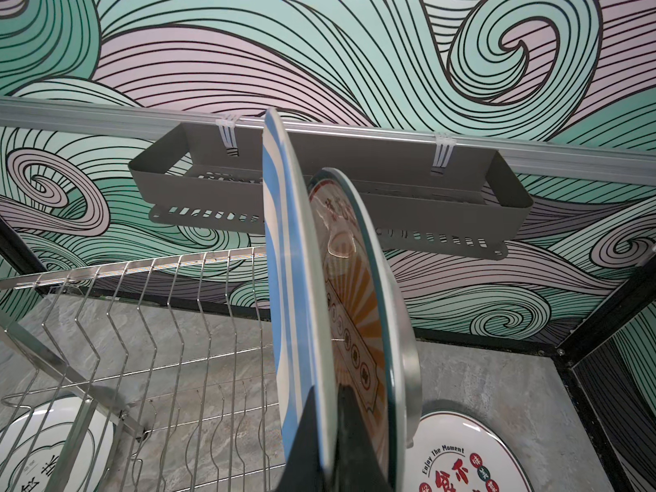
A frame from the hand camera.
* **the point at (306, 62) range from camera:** 33.0 cm
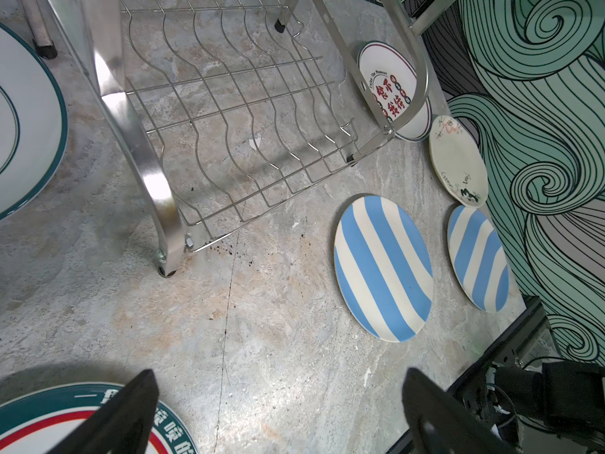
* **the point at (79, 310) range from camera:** 19.4 cm
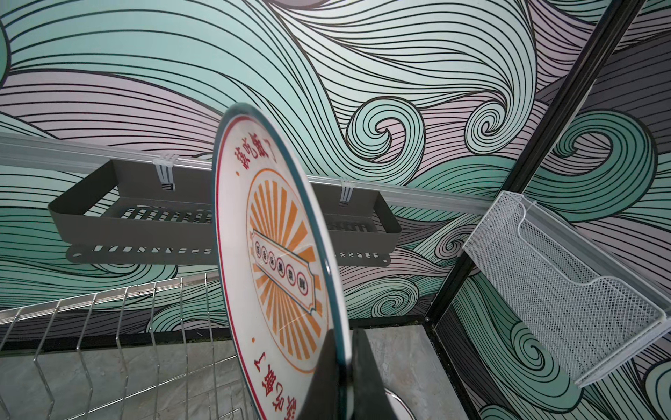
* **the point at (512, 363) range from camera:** 51.8 cm
